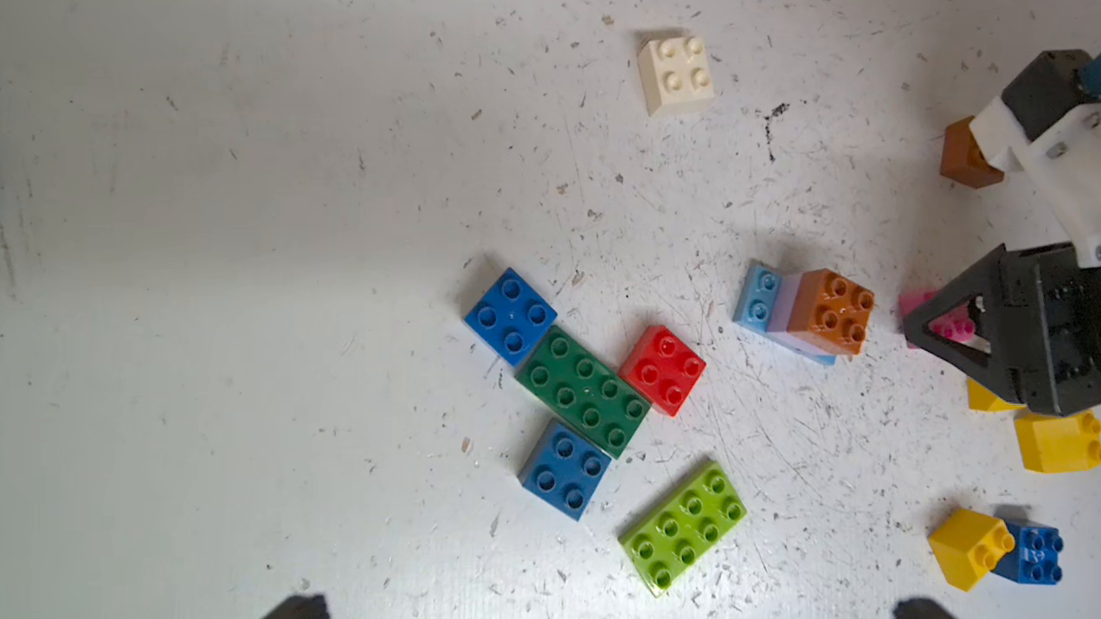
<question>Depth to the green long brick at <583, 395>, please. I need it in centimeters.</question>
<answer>Approximately 28.2 centimeters.</answer>
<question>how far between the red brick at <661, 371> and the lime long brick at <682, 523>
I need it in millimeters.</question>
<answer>Approximately 74 millimeters.</answer>
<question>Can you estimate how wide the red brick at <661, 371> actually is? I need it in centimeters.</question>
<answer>Approximately 3.5 centimeters.</answer>
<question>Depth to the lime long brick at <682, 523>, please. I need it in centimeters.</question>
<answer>Approximately 29.3 centimeters.</answer>
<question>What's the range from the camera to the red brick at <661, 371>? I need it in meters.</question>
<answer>Approximately 0.285 meters.</answer>
